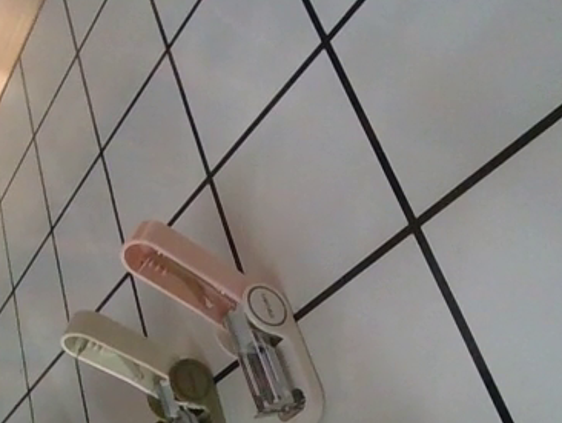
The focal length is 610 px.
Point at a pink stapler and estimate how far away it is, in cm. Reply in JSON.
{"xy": [251, 313], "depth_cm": 26.4}
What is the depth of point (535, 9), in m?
0.200
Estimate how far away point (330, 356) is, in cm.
26.1
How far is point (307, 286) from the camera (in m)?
0.273
